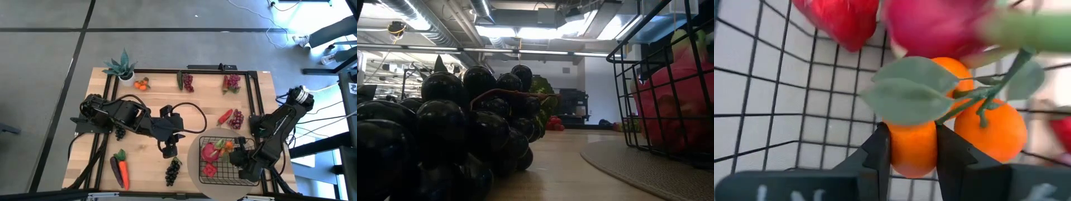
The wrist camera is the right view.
Query: Guess the length of the leaves @ (909, 92). No need to be exact. Say it as you would aloud.
Result: four centimetres
Query: What does the leaves @ (909, 92) measure across? No need to be exact. Say it as you would aloud.
Result: two centimetres
Query: How far is the leaves @ (909, 92) away from the dragon fruit @ (937, 23)? No need to be exact. Say it as you would aloud.
Result: six centimetres
Query: Distance of the dragon fruit @ (937, 23) from the lens? No need to be exact. Say it as you would aloud.
Result: twelve centimetres
